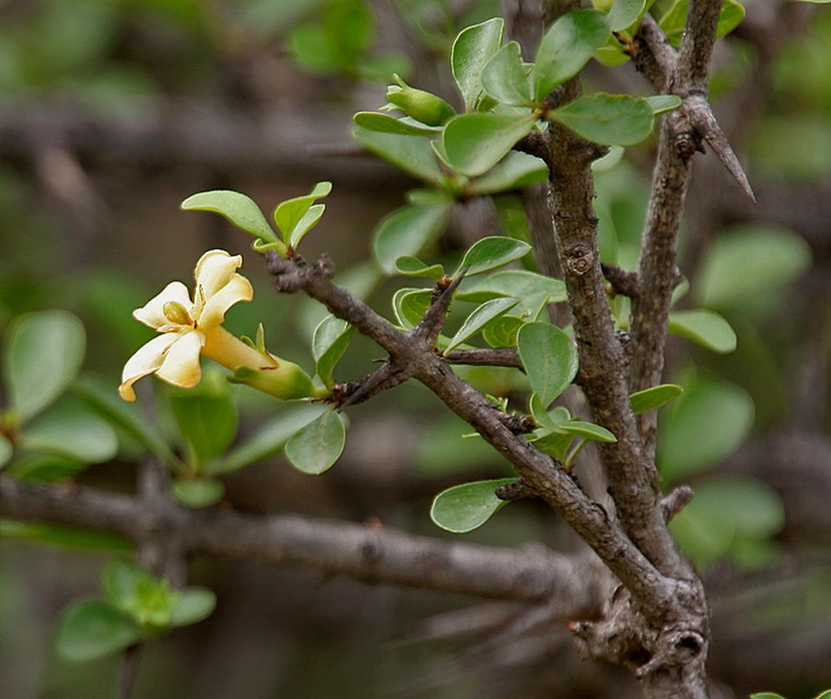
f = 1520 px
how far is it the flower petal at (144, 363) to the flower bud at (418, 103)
5.2 cm
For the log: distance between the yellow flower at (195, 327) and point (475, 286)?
5.0 cm
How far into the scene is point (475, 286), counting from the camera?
24.0 cm
